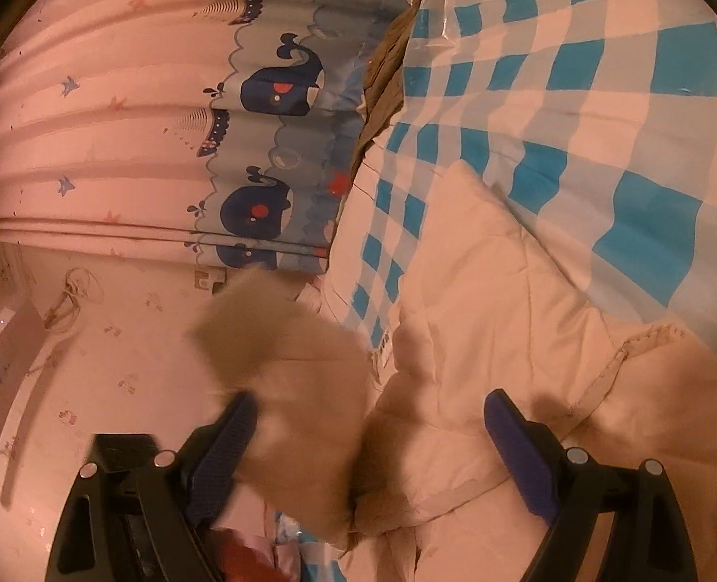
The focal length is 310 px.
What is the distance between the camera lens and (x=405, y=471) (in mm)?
217

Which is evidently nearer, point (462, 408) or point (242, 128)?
point (462, 408)

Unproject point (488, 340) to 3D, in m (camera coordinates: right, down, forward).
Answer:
(0.073, 0.027, 0.161)

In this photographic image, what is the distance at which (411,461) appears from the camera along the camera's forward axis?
0.708 feet

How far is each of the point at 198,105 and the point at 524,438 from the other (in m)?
0.98

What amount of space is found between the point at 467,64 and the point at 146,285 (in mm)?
1430

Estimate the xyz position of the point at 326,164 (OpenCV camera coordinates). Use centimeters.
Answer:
(-9.5, -37.5, 85.1)

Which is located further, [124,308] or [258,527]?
[124,308]

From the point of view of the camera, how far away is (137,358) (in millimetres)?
1085

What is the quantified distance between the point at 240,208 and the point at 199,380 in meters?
0.71

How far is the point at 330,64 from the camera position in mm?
654

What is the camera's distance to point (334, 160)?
843mm

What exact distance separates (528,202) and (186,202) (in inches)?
38.96

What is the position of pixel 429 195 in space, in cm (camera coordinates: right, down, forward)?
(9.3, -12.8, 38.7)

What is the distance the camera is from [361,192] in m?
0.61

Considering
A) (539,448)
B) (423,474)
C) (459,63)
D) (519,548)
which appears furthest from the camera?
(459,63)

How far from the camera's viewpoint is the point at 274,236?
93.5 cm

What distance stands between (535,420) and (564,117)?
0.20 meters

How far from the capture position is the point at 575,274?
5.68 inches

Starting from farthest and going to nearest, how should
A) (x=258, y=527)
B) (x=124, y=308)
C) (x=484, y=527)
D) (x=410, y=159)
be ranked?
(x=124, y=308) > (x=258, y=527) > (x=410, y=159) > (x=484, y=527)

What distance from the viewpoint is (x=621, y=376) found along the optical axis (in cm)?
9.4

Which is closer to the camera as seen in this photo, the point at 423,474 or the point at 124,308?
the point at 423,474

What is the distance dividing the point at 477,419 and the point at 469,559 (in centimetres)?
10.8
